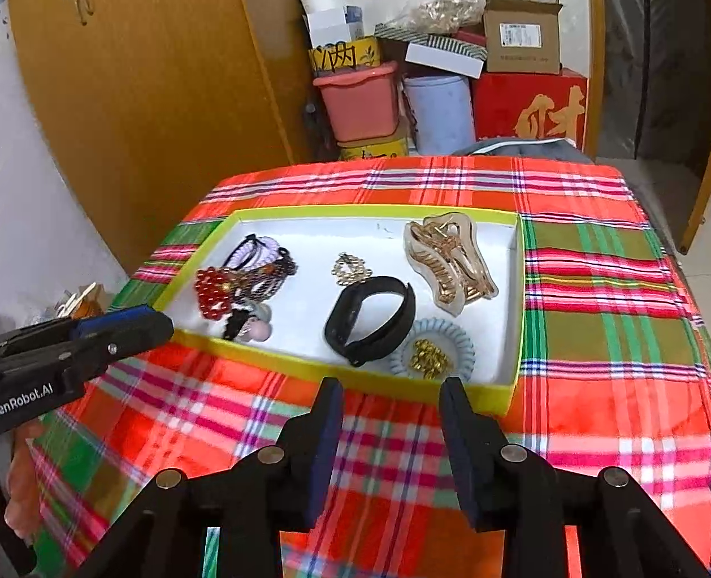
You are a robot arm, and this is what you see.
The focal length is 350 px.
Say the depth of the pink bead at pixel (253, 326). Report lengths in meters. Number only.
0.248
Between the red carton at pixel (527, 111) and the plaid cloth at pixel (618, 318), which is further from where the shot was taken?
red carton
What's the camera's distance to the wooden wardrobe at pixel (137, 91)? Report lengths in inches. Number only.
24.5
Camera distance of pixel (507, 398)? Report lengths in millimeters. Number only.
157
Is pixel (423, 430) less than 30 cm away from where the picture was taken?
yep
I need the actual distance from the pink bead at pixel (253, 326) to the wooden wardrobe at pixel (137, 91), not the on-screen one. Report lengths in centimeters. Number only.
78.1
